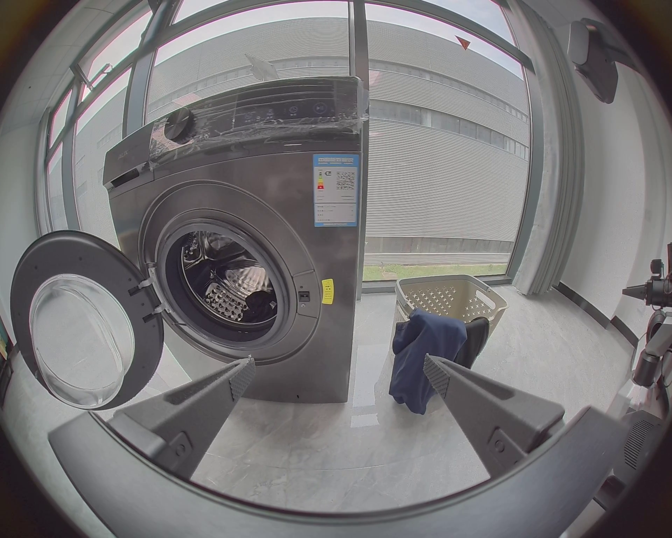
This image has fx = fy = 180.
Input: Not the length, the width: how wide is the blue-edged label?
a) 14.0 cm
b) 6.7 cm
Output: b
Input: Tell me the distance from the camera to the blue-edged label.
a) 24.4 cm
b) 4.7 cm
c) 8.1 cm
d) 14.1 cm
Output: a
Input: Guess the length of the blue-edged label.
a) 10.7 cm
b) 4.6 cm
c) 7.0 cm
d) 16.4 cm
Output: a
